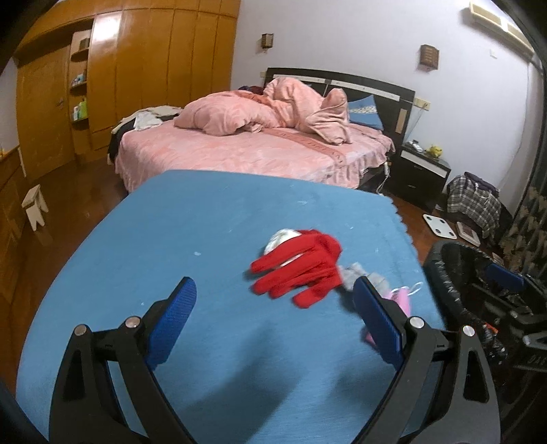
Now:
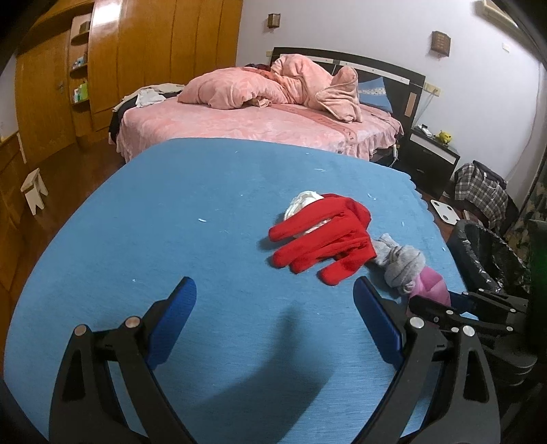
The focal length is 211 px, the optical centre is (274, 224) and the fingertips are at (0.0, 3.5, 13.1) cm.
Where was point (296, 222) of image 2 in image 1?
[273, 257]
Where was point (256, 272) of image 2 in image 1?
[240, 298]
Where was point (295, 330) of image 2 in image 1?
[270, 344]
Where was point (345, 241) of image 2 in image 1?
[315, 272]
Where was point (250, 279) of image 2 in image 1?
[234, 304]
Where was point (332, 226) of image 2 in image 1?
[304, 259]
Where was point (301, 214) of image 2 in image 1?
[278, 250]
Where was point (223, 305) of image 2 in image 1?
[211, 324]
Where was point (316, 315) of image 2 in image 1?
[288, 333]
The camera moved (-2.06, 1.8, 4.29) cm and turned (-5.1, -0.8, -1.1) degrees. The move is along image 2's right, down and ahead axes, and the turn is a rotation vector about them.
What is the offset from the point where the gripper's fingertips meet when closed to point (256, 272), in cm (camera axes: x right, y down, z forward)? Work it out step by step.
Match in image 1: (240, 298)
Lens distortion: too large to triangulate
Depth by eye ≈ 18.8 cm
Right of the camera = (x - centre x) · depth / focal length = (256 - 274) · 18.8 / 211 = -1.6 cm
Down from the camera = (y - centre y) · depth / focal length = (272 - 224) · 18.8 / 211 = 4.3 cm
Offset = (right, down, depth) - fingertips = (-1.6, 4.3, 18.8) - (0.0, 3.5, 13.1) = (-1.6, 0.8, 5.7) cm
If I closed now, would that point be between the fingertips? no
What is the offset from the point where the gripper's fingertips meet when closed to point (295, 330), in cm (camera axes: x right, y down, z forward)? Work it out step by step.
Match in image 1: (270, 344)
Lens distortion: too large to triangulate
Depth by eye ≈ 15.0 cm
Right of the camera ≈ 1.6 cm
Down from the camera ≈ 8.3 cm
Offset = (right, down, depth) - fingertips = (1.6, 8.3, 15.0) - (0.0, 3.5, 13.1) = (1.6, 4.8, 1.9) cm
If I closed now, would that point be between the fingertips? no
